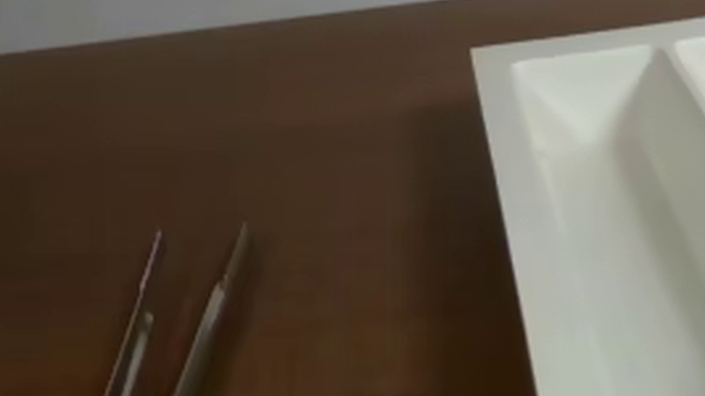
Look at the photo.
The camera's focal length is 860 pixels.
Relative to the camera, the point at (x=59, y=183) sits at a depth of 0.48 m.
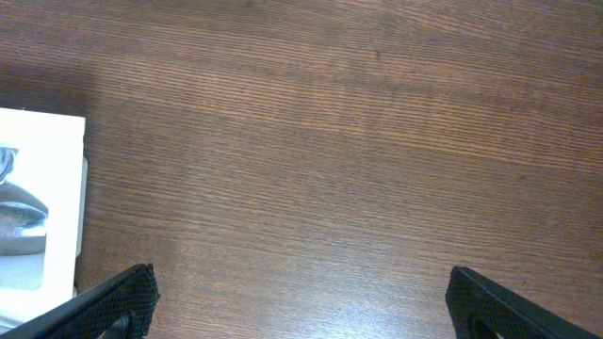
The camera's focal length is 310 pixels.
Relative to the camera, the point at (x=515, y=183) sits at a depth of 0.25 m.
